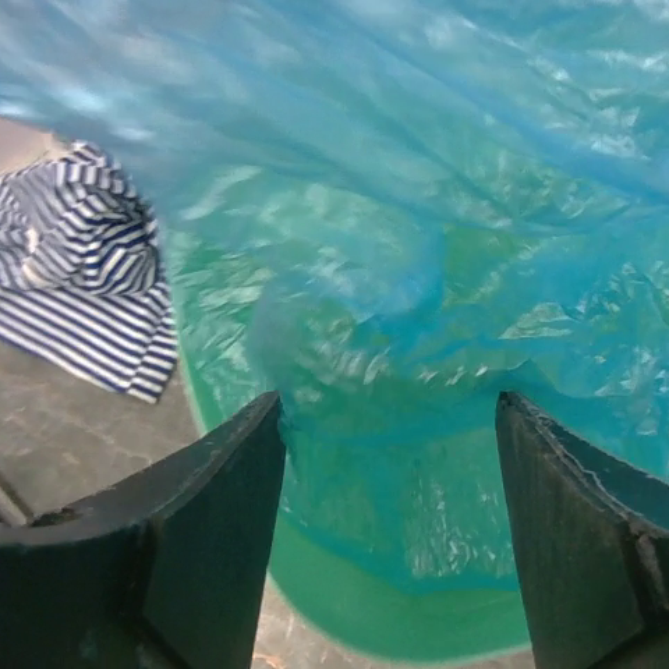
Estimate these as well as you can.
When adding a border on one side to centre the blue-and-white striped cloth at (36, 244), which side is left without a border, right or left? right
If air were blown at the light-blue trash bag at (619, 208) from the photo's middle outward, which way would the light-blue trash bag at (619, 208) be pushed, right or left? right
